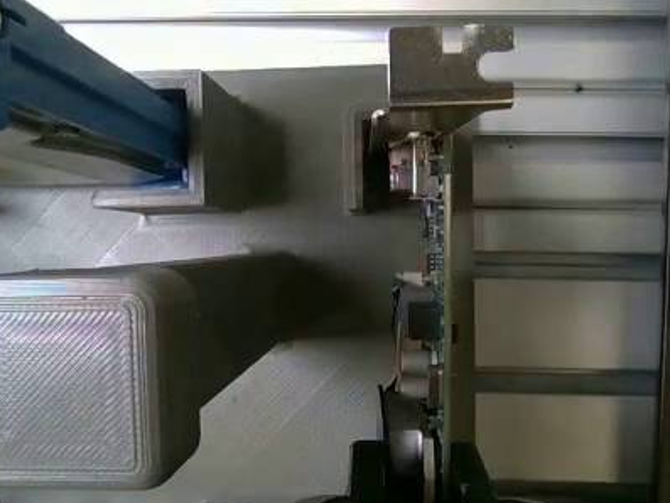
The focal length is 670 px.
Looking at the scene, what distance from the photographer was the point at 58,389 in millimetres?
86

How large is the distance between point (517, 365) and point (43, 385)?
0.173 meters

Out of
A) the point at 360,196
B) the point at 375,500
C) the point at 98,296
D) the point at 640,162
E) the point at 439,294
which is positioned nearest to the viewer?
the point at 98,296

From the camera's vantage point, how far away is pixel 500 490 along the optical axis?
0.225 m

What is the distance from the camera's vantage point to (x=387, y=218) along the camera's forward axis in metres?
0.223

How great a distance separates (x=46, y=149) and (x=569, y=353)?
0.562ft

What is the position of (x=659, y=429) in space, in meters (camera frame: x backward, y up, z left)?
(-0.204, -0.057, -0.103)

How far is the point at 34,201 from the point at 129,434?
0.172 m

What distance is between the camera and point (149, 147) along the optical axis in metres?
0.168

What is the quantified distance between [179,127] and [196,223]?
0.049 meters

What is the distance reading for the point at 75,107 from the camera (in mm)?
131

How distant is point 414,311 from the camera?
6.14 inches

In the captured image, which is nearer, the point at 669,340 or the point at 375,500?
the point at 375,500

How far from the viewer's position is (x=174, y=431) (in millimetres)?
91

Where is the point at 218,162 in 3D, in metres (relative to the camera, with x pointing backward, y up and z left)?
(-0.199, 0.026, 0.034)

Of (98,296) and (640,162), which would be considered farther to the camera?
(640,162)

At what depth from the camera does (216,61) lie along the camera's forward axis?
235 mm

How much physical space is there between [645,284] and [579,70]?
0.076m

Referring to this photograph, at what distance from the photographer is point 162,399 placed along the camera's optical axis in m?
0.088

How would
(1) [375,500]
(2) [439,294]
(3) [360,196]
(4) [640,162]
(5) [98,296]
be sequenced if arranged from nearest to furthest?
1. (5) [98,296]
2. (1) [375,500]
3. (2) [439,294]
4. (3) [360,196]
5. (4) [640,162]

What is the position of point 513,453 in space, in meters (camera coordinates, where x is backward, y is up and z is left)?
(-0.225, -0.070, -0.062)

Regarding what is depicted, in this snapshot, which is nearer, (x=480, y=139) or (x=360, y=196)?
(x=360, y=196)

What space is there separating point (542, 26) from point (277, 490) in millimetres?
182
